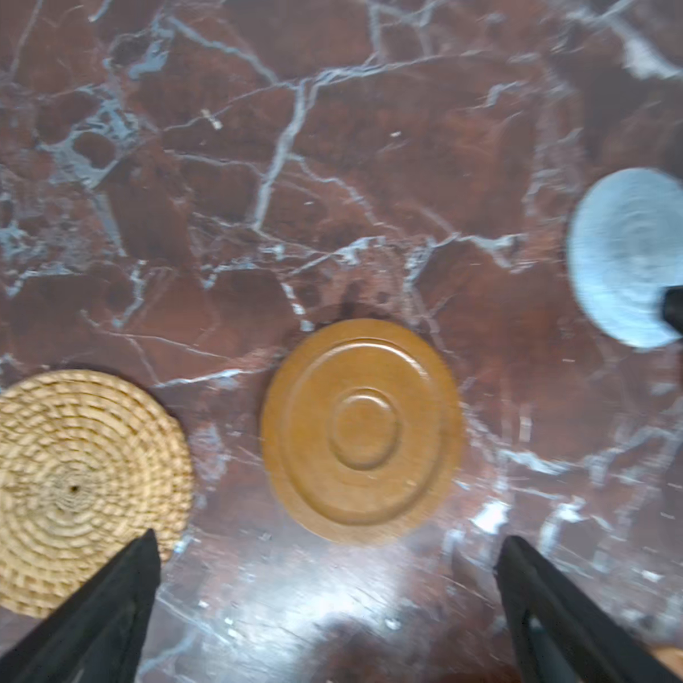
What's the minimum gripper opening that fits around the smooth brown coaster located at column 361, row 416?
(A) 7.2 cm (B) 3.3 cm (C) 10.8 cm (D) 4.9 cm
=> (C) 10.8 cm
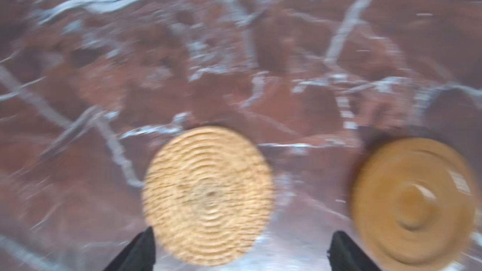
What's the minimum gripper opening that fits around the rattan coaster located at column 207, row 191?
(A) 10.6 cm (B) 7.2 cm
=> (A) 10.6 cm
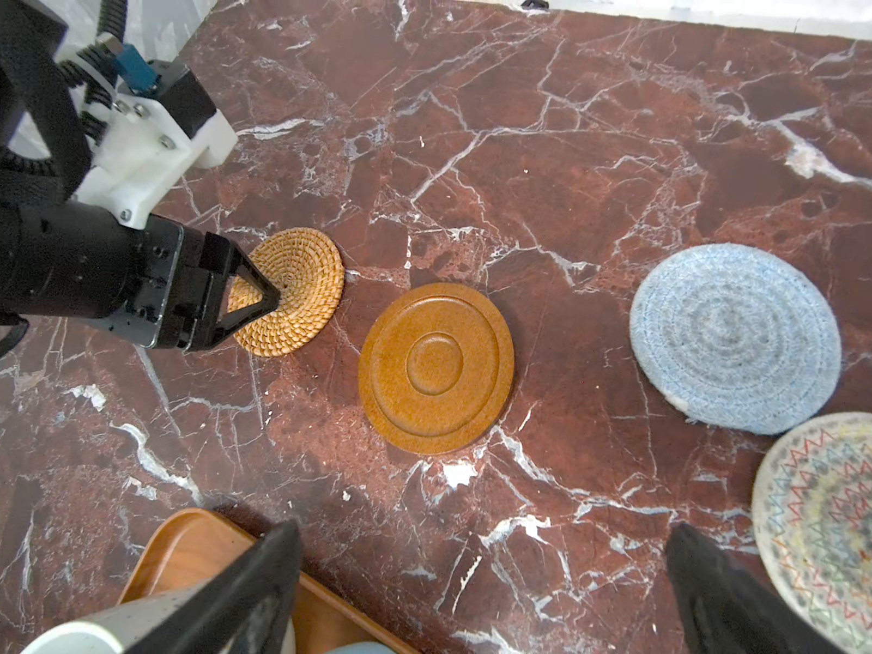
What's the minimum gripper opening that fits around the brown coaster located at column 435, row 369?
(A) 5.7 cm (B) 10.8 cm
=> (B) 10.8 cm
